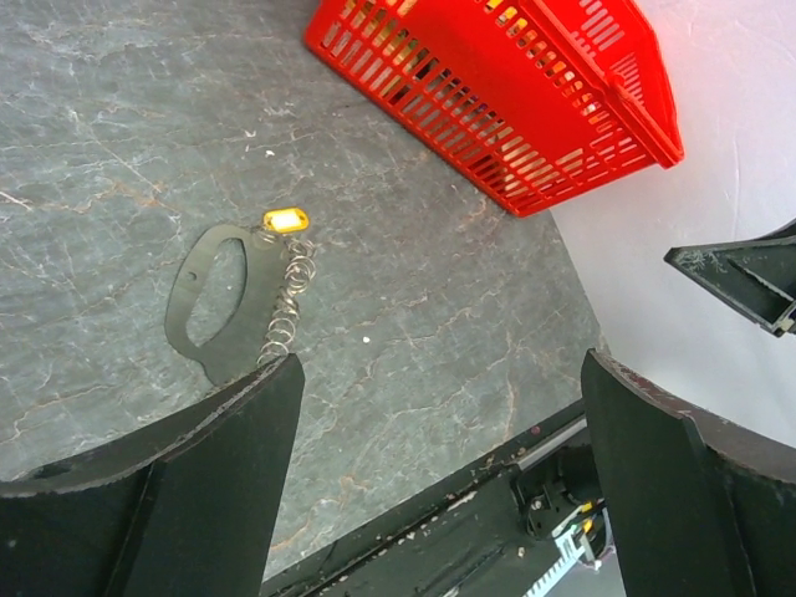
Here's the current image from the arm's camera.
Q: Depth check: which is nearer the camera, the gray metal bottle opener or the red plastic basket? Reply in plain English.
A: Of the gray metal bottle opener and the red plastic basket, the lower depth value goes to the gray metal bottle opener.
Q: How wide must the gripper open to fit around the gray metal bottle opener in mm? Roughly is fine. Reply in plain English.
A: The span of the gray metal bottle opener from edge to edge is 76 mm.
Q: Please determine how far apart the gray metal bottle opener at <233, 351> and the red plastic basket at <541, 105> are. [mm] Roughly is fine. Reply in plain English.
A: The actual distance between the gray metal bottle opener at <233, 351> and the red plastic basket at <541, 105> is close to 425 mm.
